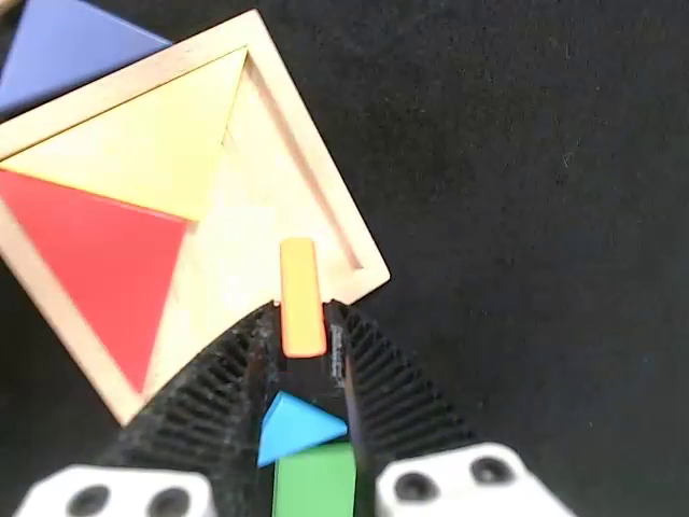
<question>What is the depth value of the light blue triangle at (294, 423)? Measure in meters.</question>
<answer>0.212 m</answer>
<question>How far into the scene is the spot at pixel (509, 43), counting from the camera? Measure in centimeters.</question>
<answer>23.3 cm</answer>
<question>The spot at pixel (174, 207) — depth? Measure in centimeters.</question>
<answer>19.1 cm</answer>
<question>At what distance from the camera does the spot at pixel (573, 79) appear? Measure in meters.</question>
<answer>0.245 m</answer>
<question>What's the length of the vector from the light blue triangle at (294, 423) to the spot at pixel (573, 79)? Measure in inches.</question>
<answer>8.4 in</answer>
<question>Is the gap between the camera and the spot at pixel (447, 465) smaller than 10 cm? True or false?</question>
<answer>true</answer>
